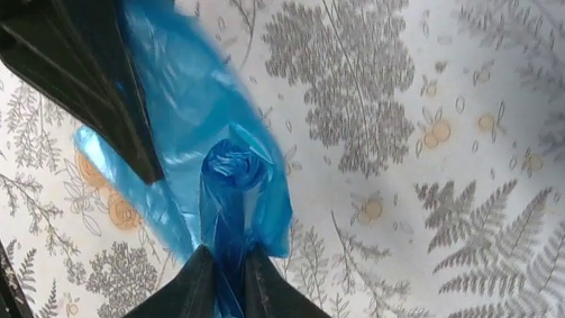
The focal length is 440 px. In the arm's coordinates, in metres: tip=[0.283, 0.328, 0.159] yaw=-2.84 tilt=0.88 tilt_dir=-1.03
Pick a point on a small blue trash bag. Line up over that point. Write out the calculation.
Small blue trash bag: at (222, 199)
Spot straight below the gripper: (229, 252)
Error right in the picture ≈ 0.002 m
Error up in the picture ≈ 0.018 m
Picture right, in the arm's axes = (cos(yaw), sin(yaw)) = (cos(-2.84), sin(-2.84)) = (-0.955, -0.297)
Picture up, in the arm's axes = (-sin(yaw), cos(yaw)) = (0.297, -0.955)
Move = error right × picture right + error up × picture up = 0.002 × (-0.955, -0.297) + 0.018 × (0.297, -0.955) = (0.003, -0.018) m
Goal = tip + move = (0.283, 0.328) + (0.003, -0.018) = (0.286, 0.310) m
Distance to move = √(0.003² + (-0.018)²) = 0.018 m
Already lined up (within 0.02 m)? 0.018 < 0.02, so yes
